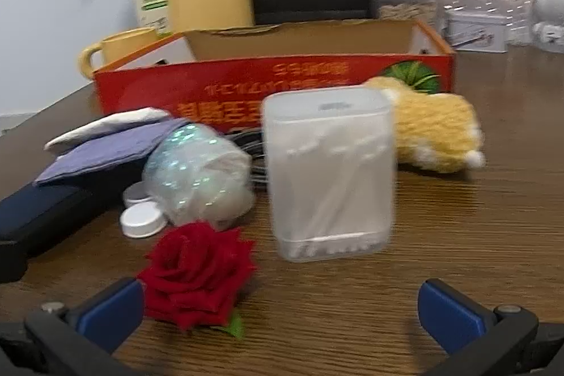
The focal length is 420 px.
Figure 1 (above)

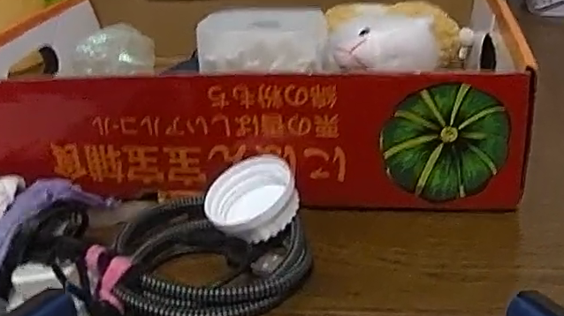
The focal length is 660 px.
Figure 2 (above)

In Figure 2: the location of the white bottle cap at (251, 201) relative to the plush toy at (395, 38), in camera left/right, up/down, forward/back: 3 inches left, 3 inches down and 3 inches back
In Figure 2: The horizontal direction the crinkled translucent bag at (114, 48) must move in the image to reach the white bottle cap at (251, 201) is right.
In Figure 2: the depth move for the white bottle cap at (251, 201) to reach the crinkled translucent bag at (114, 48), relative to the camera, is farther
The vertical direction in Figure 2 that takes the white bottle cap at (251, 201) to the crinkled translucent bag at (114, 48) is up.
